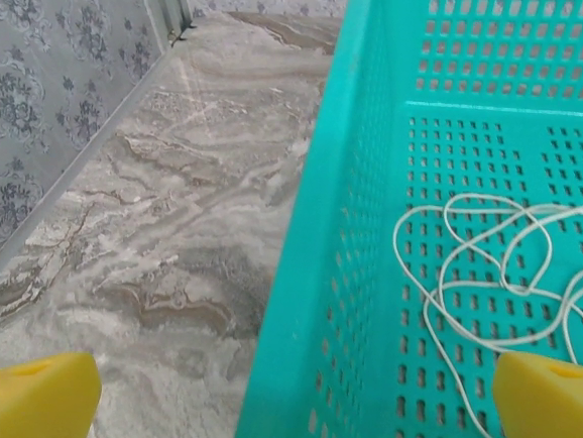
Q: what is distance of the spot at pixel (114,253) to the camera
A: ~252mm.
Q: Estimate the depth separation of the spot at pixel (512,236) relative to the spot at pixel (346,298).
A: ~89mm.
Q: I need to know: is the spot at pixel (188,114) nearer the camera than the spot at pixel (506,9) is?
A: No.
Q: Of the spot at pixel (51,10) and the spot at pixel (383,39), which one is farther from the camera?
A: The spot at pixel (51,10).
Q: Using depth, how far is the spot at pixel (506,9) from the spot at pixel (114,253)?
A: ~306mm.
